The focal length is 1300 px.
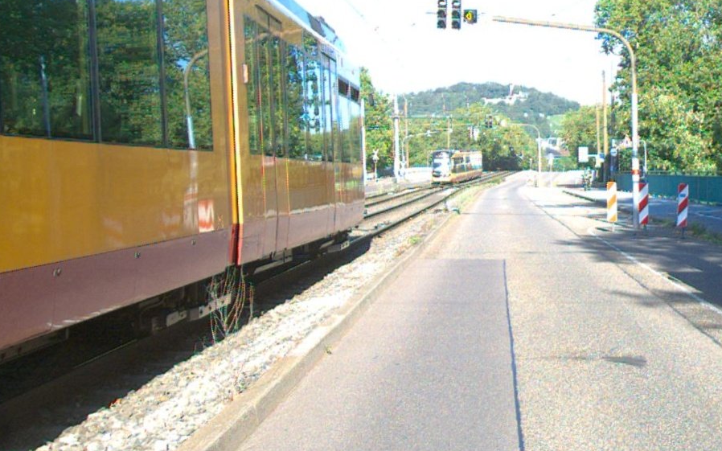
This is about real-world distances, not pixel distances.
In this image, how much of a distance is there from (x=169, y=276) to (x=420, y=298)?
240 inches

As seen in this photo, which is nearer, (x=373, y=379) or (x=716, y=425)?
(x=716, y=425)

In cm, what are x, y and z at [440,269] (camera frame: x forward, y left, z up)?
(2034, -124, -66)

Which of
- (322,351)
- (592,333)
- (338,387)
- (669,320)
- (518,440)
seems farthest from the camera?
(669,320)

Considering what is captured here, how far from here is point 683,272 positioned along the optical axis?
65.1 feet

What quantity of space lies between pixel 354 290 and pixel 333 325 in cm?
443

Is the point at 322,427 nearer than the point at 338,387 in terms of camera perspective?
Yes

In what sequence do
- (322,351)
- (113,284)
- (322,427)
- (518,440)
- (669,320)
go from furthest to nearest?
(669,320), (322,351), (113,284), (322,427), (518,440)

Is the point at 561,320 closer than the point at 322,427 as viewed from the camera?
No

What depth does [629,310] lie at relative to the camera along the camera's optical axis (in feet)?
47.5

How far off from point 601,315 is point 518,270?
6.43 metres

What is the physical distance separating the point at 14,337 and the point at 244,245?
19.1 feet

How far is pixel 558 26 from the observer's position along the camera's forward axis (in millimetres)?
36199

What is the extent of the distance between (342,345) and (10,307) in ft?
16.7

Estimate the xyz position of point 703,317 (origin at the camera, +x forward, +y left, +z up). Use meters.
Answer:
(13.70, -3.68, -0.95)

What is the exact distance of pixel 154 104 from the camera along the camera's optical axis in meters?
9.82

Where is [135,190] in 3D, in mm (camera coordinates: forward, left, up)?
(9084, 1515, 231)

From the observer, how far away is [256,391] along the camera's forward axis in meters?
8.48

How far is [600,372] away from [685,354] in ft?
4.48

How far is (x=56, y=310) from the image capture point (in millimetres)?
7488

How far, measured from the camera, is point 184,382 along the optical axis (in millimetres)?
9415

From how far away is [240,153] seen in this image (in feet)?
41.5

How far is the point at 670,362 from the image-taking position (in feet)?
34.0
